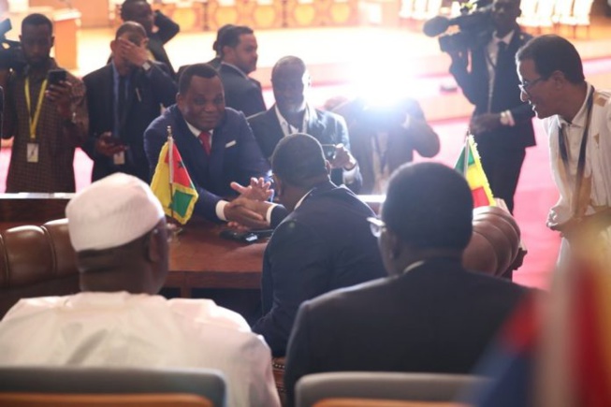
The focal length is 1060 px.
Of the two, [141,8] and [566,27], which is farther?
[566,27]

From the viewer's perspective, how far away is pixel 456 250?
6.85 ft

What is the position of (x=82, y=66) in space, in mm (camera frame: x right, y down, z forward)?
(-2614, -1603, 12469)

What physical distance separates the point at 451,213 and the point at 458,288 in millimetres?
157

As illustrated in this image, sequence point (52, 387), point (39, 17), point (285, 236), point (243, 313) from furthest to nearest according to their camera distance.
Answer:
point (39, 17)
point (243, 313)
point (285, 236)
point (52, 387)

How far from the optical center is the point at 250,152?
4.72 m

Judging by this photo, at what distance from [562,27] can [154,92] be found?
410 inches

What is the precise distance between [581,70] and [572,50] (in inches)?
3.5

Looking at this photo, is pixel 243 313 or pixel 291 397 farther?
pixel 243 313

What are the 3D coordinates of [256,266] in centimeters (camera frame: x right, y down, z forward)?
(-17, 22, 375)

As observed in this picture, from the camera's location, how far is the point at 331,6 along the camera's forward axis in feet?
56.5

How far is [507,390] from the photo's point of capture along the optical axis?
93cm

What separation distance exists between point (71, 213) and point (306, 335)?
0.63 meters

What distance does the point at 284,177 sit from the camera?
3.43 m

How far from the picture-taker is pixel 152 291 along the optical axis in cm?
236

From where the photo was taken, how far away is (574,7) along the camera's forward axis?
14.7m

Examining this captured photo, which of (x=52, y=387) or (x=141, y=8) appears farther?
(x=141, y=8)

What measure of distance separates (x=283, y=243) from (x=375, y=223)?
70cm

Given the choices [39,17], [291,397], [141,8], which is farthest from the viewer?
[141,8]

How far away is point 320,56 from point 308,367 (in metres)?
11.7

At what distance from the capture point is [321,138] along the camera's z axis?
511 cm

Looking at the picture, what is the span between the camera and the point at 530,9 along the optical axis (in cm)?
1504

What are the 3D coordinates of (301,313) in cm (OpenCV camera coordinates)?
(-1, 22, 209)
